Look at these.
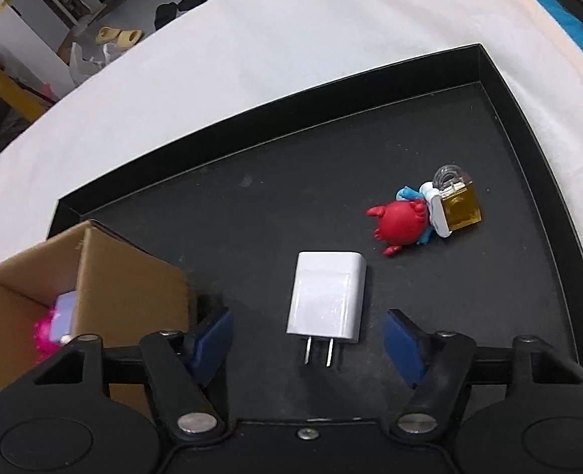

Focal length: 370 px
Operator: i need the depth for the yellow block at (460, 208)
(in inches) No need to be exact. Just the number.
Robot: 7
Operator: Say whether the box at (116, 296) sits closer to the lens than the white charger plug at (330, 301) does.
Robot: Yes
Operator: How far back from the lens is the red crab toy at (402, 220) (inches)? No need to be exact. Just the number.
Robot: 7
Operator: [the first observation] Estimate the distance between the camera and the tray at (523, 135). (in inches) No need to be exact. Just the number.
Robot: 7
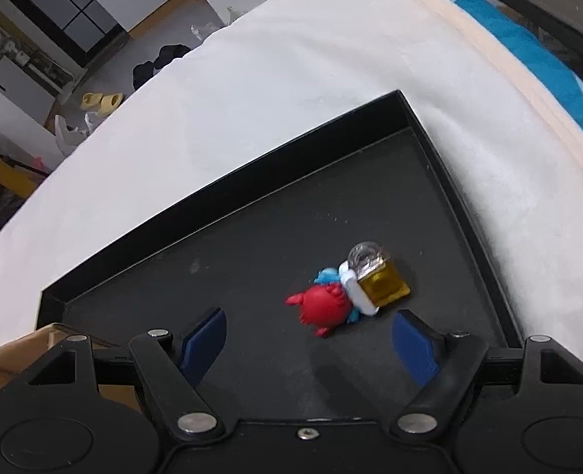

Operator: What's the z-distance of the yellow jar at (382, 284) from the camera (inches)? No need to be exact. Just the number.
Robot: 7
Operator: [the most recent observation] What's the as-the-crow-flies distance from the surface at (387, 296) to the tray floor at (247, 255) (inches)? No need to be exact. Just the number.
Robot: 4
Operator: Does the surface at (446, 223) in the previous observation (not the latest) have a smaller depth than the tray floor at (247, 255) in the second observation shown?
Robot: Yes
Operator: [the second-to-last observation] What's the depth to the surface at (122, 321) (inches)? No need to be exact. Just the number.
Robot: 6
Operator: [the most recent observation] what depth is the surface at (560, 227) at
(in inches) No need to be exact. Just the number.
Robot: 6
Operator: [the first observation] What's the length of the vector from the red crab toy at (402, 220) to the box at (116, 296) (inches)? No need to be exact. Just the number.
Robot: 6
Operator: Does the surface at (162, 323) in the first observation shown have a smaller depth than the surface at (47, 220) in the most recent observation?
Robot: Yes
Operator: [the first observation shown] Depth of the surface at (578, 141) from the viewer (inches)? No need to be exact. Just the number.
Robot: 7
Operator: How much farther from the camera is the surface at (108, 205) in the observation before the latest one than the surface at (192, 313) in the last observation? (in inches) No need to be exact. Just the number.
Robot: 3
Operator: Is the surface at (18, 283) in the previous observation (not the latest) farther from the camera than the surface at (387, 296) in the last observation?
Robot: Yes
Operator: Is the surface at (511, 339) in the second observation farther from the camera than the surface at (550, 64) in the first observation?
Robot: No
